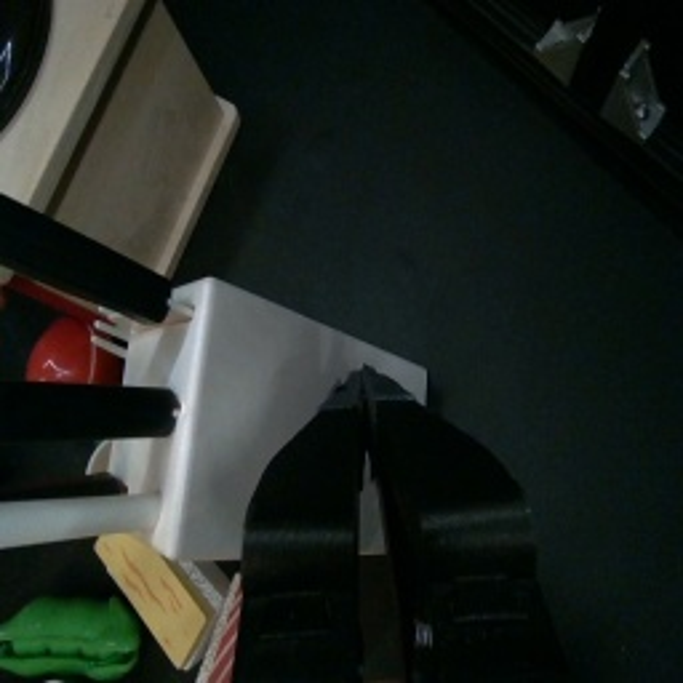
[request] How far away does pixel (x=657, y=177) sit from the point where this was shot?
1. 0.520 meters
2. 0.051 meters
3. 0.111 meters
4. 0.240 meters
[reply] 4. 0.240 meters
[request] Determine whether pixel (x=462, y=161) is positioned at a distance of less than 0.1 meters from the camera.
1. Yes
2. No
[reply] 2. No
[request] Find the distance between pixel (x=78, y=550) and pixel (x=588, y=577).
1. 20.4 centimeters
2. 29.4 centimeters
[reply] 2. 29.4 centimeters
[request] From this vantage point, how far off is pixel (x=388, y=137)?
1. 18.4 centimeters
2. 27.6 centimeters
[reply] 2. 27.6 centimeters
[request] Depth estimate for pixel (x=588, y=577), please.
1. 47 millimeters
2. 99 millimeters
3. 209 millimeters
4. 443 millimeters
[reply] 3. 209 millimeters
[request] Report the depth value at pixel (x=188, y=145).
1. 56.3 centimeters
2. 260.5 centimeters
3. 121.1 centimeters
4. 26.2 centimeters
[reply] 4. 26.2 centimeters
